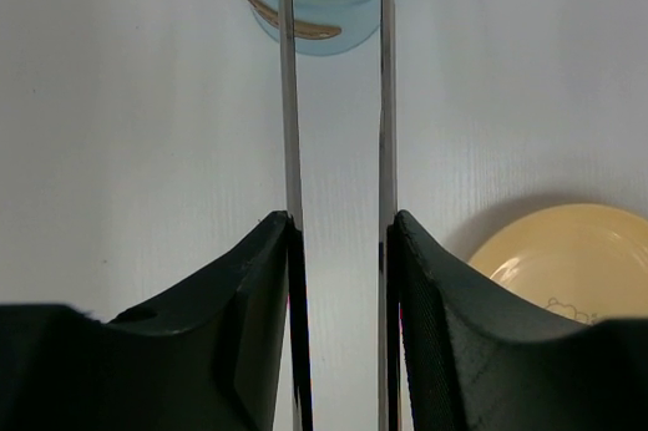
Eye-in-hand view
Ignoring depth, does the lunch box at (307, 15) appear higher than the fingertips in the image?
yes
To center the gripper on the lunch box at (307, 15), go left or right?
left
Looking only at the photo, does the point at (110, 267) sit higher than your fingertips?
no
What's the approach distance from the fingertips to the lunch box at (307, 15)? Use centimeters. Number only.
12.4
